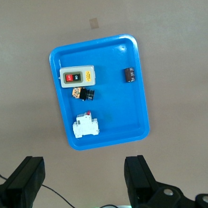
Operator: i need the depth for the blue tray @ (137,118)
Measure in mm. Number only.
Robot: 603
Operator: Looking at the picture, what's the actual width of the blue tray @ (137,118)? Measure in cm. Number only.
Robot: 26.3
